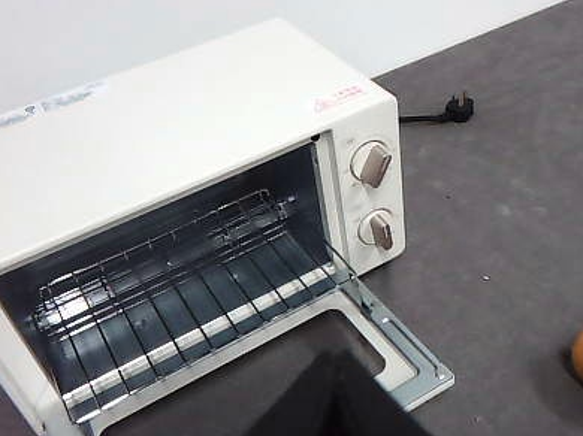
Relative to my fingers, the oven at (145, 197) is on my left.
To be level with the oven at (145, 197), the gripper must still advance 0.350 m.
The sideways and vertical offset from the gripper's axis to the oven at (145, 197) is 0.134 m left and 0.070 m down.
